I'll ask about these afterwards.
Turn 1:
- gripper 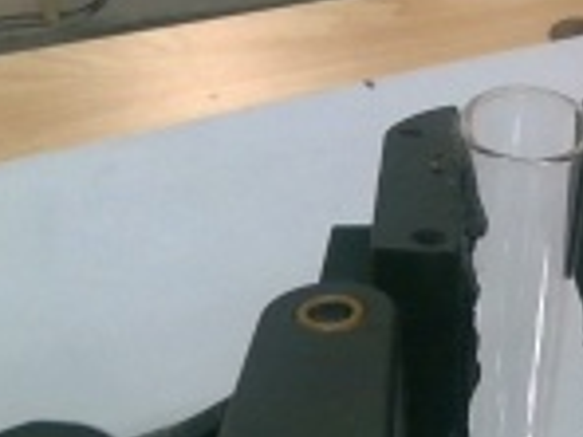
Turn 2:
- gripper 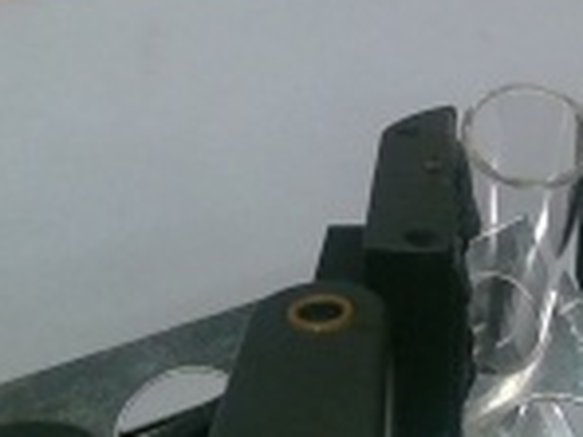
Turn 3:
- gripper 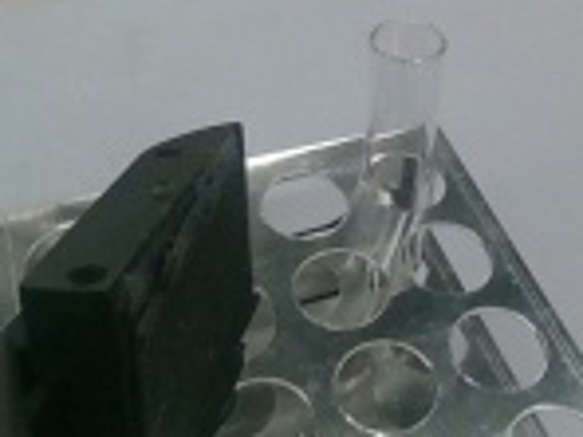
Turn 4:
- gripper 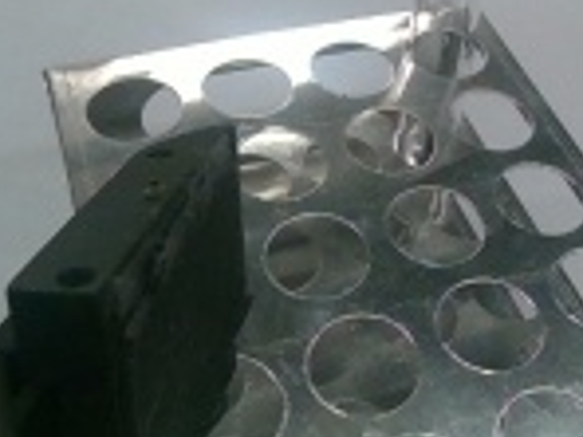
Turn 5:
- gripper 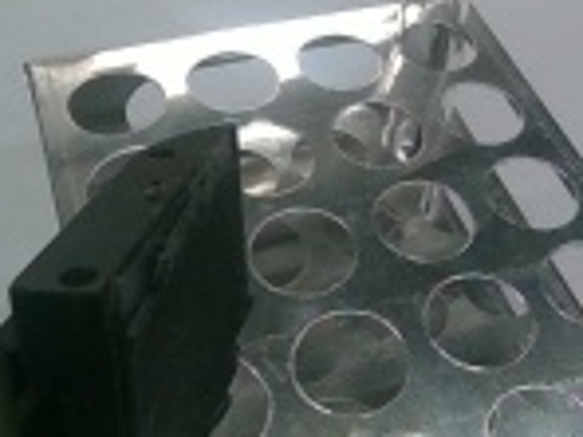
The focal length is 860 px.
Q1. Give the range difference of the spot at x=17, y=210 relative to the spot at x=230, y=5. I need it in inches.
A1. -2.4

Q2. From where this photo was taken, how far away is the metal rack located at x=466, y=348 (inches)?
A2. 5.6

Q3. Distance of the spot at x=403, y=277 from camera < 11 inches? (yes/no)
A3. yes

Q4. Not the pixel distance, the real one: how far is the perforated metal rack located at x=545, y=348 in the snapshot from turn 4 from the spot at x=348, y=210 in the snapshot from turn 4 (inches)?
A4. 1.8

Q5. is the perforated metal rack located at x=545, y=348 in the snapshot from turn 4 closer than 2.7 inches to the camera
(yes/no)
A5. no

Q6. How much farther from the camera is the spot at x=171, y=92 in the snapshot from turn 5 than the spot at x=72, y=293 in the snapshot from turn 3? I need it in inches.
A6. 4.2

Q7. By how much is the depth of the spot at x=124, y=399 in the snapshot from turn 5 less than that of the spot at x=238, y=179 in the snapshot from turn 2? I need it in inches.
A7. 6.8

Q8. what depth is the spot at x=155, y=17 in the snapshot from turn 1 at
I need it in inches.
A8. 63.5

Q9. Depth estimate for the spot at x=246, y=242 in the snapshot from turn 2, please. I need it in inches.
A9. 9.1

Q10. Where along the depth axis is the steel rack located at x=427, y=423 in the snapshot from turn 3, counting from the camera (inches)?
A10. 6.0

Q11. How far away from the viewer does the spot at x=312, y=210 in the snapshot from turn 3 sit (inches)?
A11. 7.3

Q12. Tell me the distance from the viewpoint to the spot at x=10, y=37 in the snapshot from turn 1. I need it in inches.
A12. 62.7

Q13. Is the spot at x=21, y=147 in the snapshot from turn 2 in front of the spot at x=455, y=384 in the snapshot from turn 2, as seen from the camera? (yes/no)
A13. no

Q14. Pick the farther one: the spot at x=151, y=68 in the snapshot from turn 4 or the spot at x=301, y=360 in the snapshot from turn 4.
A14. spot at x=151, y=68 in the snapshot from turn 4

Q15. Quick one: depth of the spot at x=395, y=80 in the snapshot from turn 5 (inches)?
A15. 7.2

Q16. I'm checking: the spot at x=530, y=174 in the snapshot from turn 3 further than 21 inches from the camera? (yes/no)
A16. no

